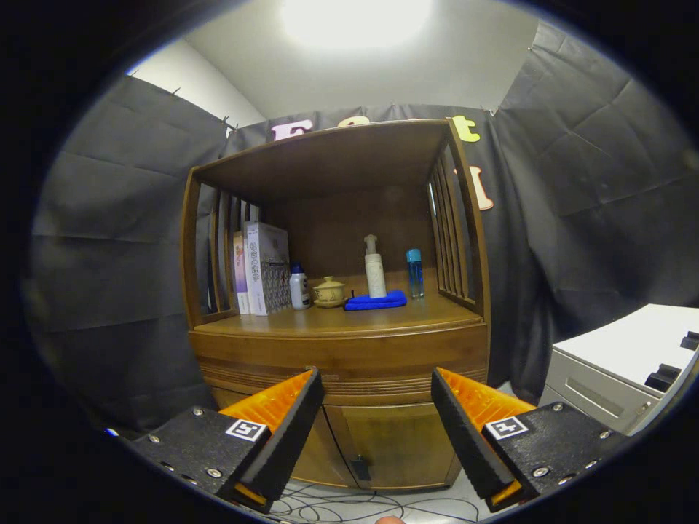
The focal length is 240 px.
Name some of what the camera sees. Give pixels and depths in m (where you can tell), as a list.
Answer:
- white pump bottle (375,268): 0.601 m
- blue cloth (370,303): 0.509 m
- small white bottle (299,287): 0.584 m
- countertop stand books (263,268): 0.539 m
- yellow lidded cup (328,292): 0.574 m
- small knob (362,470)

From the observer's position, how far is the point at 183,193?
3.143ft

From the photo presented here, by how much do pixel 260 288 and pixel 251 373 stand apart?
23.4 centimetres

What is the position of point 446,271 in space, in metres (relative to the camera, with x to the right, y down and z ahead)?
(0.229, 0.026, 0.531)

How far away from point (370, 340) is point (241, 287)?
39.1cm

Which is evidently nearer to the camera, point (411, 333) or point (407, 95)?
point (411, 333)

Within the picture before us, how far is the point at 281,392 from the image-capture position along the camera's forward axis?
0.111 meters

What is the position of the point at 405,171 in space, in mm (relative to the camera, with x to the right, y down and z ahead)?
(136, -264, 549)

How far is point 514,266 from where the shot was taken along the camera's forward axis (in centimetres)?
102.1

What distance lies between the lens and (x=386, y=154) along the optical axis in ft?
1.495

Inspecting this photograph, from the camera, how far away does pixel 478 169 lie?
44.38 inches

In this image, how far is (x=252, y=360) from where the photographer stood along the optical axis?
34.5 centimetres

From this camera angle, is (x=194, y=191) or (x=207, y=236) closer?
(x=194, y=191)

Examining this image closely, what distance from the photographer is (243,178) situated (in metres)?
0.500

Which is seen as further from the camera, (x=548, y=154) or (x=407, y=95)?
(x=407, y=95)

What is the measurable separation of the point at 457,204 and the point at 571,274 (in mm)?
748

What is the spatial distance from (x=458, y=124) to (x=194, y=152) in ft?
5.426

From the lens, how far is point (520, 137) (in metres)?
0.851
